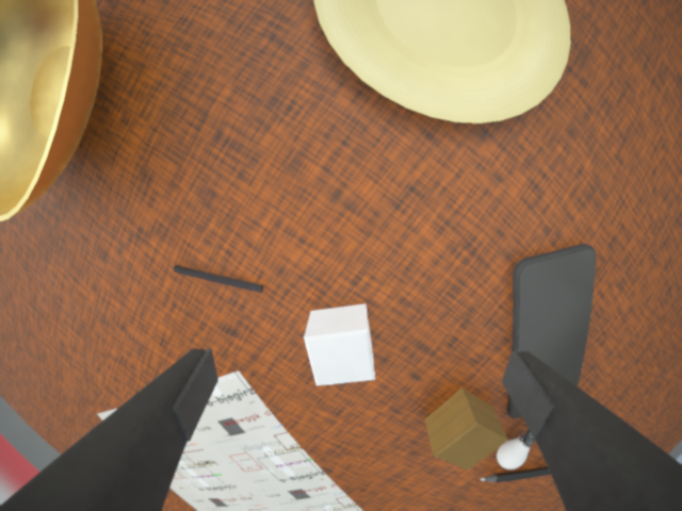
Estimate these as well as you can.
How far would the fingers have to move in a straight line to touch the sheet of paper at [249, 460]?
The sheet of paper is 22.4cm away.
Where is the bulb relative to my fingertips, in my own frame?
The fingertips need to go 13.9cm right, 15.2cm down and 6.1cm forward.
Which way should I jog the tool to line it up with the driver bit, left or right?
Left.
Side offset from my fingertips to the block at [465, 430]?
Should be 7.3cm right.
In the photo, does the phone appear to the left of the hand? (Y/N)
N.
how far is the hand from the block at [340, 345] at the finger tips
6.0cm, roughly.
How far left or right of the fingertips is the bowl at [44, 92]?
Something like 24.0cm left.
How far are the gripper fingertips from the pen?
28.3cm.
